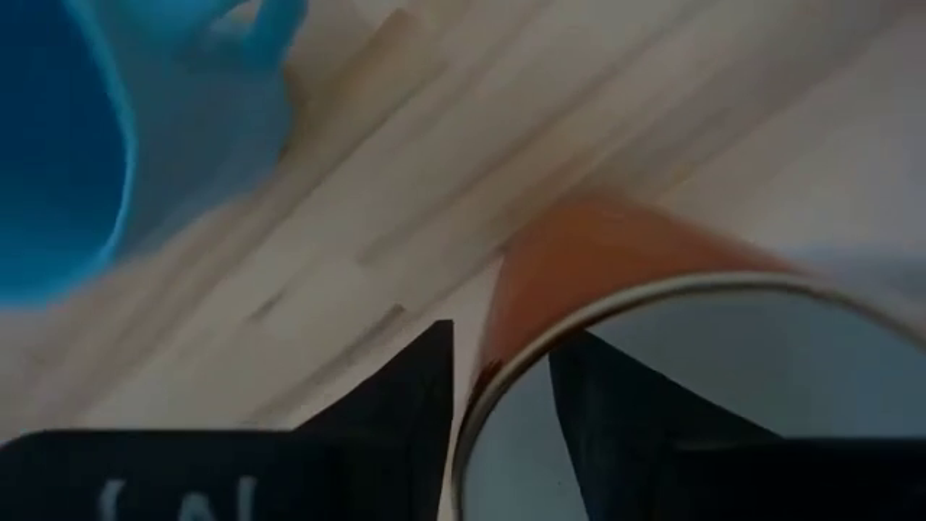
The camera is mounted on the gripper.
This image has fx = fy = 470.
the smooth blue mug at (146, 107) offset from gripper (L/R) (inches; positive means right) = -3.0
